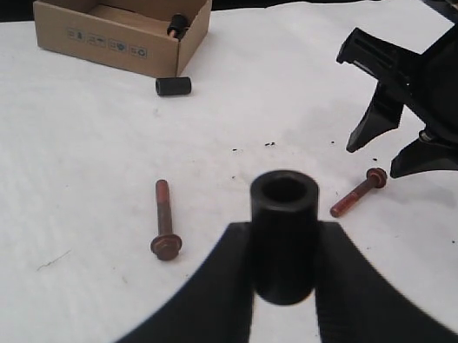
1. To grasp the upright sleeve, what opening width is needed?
0.017 m.
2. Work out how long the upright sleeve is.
0.035 m.
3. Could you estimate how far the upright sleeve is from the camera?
0.102 m.
